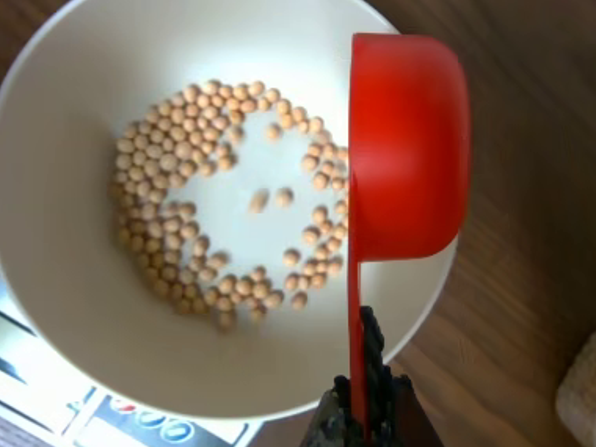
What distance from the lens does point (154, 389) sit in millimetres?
186

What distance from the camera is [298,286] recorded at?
0.248 m

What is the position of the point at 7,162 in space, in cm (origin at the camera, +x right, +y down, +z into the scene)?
(-9.6, -2.0, 18.1)

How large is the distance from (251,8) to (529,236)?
0.216 m

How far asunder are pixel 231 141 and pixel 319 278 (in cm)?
7.7

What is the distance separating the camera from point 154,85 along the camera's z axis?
0.232 m

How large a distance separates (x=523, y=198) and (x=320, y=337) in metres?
0.172

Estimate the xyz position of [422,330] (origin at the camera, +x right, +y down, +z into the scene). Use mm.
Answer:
(75, 64, 299)

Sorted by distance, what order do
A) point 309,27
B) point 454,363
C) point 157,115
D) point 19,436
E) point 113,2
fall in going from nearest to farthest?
point 113,2 < point 309,27 < point 157,115 < point 19,436 < point 454,363

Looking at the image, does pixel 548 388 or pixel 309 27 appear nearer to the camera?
pixel 309 27

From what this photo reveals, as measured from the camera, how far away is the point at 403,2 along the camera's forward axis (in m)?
0.303

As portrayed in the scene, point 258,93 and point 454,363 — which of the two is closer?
point 258,93

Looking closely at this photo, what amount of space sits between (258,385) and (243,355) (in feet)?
0.079

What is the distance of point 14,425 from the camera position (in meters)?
0.269

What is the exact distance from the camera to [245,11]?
20.9cm

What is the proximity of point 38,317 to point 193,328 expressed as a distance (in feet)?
0.230

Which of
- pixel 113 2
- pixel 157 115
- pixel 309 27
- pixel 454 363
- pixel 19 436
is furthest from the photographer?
pixel 454 363

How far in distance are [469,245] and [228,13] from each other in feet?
0.625

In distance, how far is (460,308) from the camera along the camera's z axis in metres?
0.303

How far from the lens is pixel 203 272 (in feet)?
0.782

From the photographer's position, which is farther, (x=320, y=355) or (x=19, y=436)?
(x=19, y=436)

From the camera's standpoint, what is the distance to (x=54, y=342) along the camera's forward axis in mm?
176

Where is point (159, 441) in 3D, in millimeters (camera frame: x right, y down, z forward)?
(-69, 110, 261)
